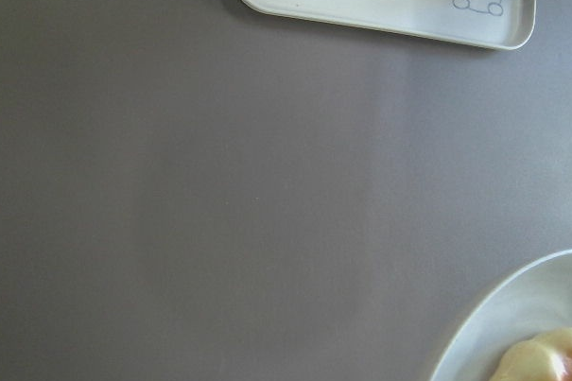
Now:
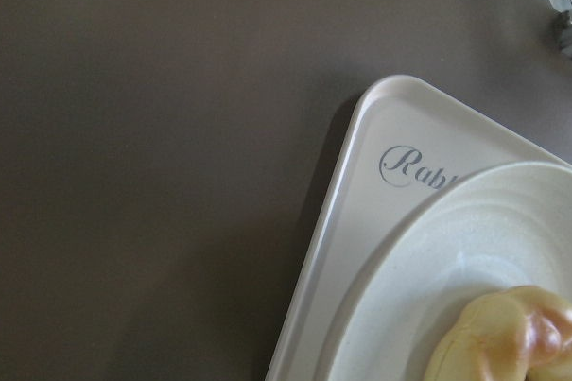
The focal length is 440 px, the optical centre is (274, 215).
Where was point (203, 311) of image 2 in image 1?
out of view
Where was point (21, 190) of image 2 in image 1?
out of view
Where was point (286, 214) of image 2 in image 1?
out of view
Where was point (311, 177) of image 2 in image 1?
out of view
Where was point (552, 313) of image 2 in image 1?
out of view
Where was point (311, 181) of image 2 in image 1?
out of view
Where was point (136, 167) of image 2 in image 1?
out of view
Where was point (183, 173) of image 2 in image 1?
out of view
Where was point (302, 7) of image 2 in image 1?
out of view
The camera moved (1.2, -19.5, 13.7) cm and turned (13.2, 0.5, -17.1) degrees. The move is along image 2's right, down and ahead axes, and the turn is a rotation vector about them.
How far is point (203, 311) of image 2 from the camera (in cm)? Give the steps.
Same point in image 1: out of view, so can't triangulate
Depth by eye ~ 22.8 cm
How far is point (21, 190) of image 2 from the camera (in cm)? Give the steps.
Same point in image 1: out of view, so can't triangulate
Depth by eye ~ 20.6 cm
